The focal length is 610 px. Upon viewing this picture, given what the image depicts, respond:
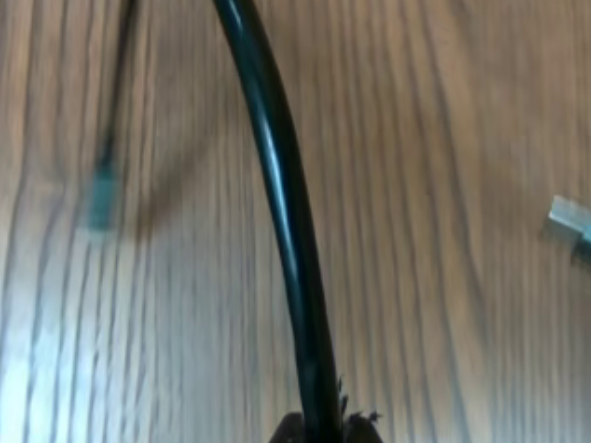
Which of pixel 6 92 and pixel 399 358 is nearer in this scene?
pixel 399 358

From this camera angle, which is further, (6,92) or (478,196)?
(6,92)

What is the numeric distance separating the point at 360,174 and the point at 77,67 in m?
0.12

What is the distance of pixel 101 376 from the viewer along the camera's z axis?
0.23 meters

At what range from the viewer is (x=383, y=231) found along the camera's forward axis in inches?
8.77

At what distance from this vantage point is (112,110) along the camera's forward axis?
0.24 m

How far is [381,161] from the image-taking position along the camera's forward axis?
22.6cm

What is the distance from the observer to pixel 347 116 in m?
0.23

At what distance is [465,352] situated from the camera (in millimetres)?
214

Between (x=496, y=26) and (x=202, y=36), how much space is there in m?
0.11

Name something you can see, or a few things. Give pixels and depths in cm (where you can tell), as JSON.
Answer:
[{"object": "black cable", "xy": [278, 177]}, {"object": "small grey plug", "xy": [103, 198], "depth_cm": 24.0}]

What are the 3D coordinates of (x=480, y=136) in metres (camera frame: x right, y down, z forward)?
(0.069, -0.032, 0.223)

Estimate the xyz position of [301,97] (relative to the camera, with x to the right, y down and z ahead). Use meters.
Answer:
(0.003, -0.047, 0.234)

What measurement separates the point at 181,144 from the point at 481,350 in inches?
5.39

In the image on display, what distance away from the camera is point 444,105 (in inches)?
8.89

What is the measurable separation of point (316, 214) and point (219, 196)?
38mm

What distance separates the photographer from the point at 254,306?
22.6cm
